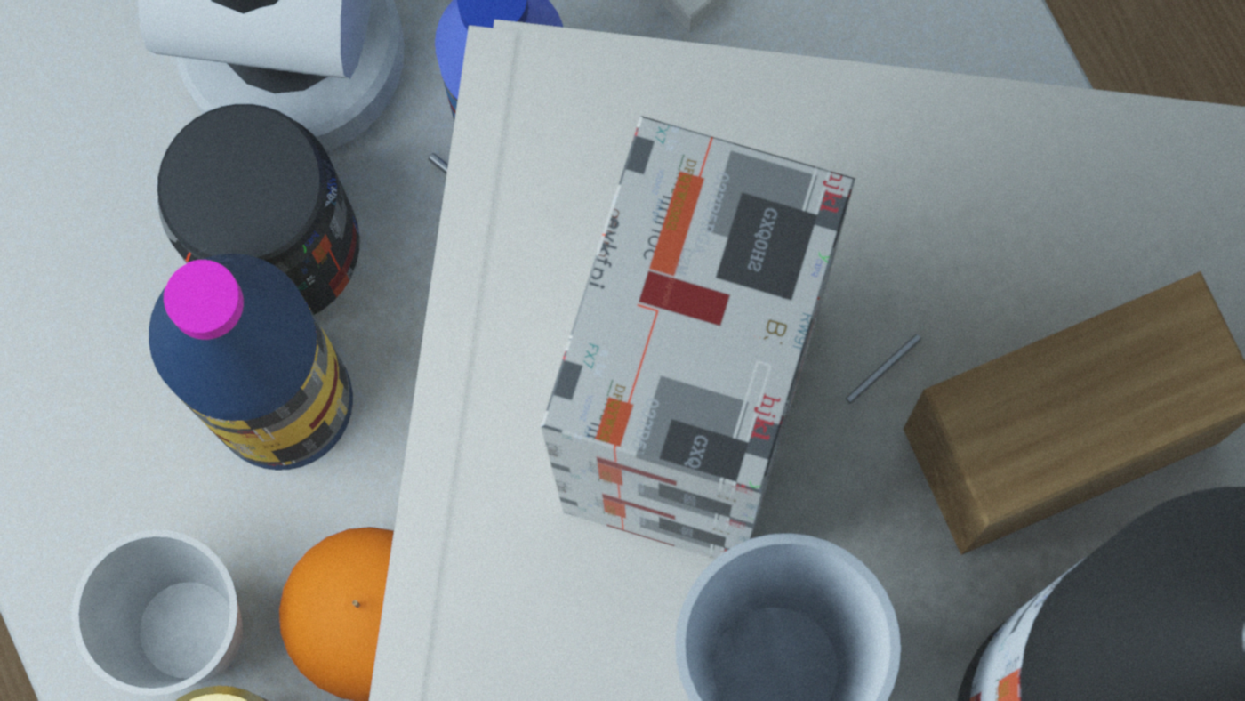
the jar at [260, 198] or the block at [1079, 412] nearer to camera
The block
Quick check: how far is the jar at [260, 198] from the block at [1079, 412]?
46.7 centimeters
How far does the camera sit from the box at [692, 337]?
69.5 centimeters
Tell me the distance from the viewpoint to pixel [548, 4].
112.4 centimeters
